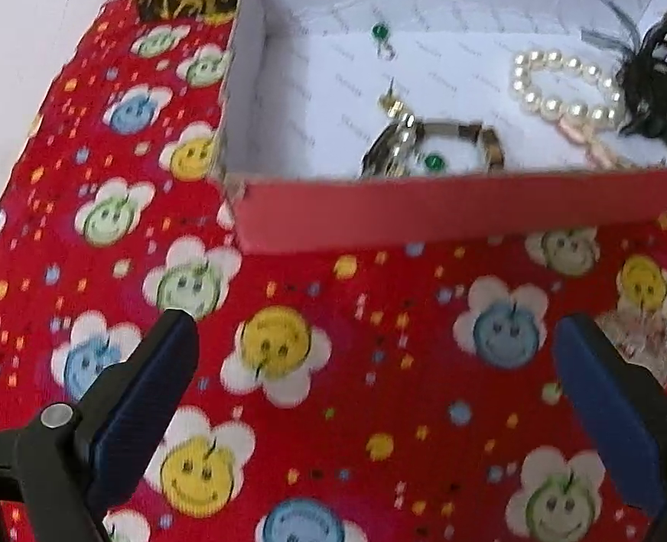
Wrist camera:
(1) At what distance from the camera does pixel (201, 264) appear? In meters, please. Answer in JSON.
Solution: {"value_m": 0.20}
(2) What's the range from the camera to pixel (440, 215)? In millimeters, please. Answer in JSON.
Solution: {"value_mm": 175}
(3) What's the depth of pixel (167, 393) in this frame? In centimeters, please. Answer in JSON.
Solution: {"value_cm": 10}
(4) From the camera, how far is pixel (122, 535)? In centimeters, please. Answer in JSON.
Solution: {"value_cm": 14}
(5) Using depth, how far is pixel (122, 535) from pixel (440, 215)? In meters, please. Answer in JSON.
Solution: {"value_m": 0.17}
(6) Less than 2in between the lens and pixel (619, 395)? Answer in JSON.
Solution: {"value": false}
